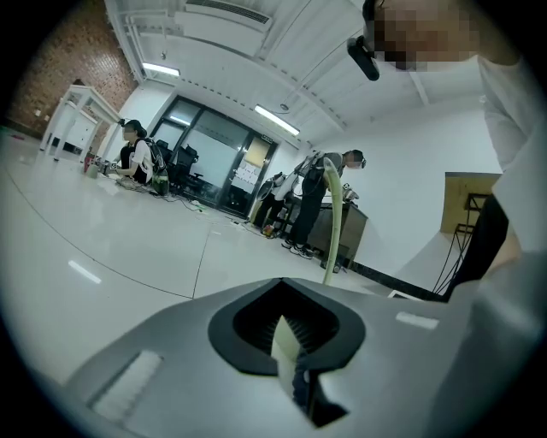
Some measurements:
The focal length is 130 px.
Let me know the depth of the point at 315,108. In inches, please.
about 83.2 in
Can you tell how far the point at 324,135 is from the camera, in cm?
about 296.5 cm
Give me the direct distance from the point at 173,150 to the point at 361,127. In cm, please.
about 435.5 cm
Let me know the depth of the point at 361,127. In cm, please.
about 201.7 cm
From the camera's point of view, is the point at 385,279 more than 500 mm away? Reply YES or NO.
YES
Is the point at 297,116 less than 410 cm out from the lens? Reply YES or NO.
YES
